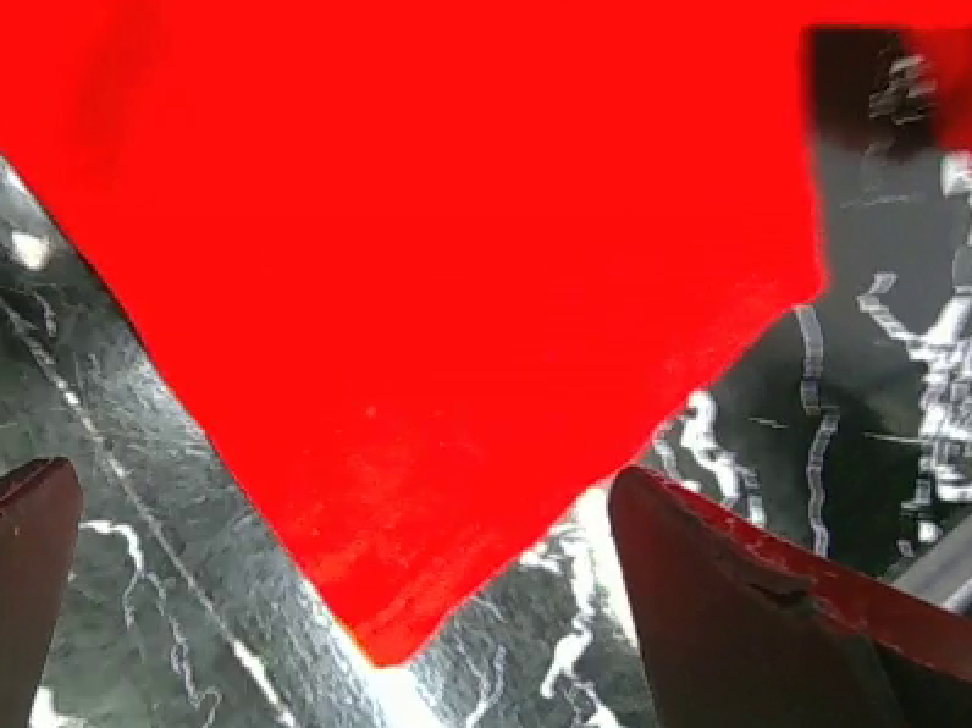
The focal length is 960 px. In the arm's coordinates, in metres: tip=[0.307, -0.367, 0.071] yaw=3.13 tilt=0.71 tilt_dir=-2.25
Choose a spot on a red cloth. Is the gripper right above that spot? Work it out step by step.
Red cloth: at (396, 79)
Spot straight below the gripper: (223, 389)
Offset right in the picture: about 0.036 m
Offset up in the picture: about 0.060 m
Picture right, in the arm's axes = (cos(yaw), sin(yaw)) = (cos(3.13), sin(3.13)) = (-1.000, 0.012)
Picture up, in the arm's axes = (-sin(yaw), cos(yaw)) = (-0.012, -1.000)
Move = offset right * picture right + offset up * picture up = 0.036 * (-1.000, 0.012) + 0.060 * (-0.012, -1.000) = (-0.037, -0.060) m
Goal = tip + move = (0.307, -0.367) + (-0.037, -0.060) = (0.270, -0.427) m
Distance to move = sqrt((-0.037)^2 + (-0.060)^2) = 0.070 m
Lined up (within 0.02 m)? 0.070 >= 0.02, so no
